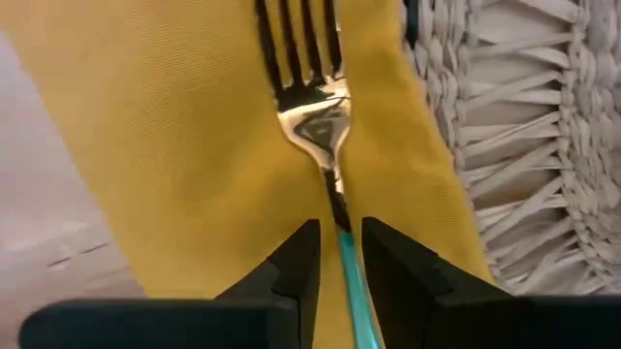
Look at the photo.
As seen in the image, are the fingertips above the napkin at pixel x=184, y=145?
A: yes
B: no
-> B
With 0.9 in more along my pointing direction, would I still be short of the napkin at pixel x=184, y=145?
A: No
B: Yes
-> A
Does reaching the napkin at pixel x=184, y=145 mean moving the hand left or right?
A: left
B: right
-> A
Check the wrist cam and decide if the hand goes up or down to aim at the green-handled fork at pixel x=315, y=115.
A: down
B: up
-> B
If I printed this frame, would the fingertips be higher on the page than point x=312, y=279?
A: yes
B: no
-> A
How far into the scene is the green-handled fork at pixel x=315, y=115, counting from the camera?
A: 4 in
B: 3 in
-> A
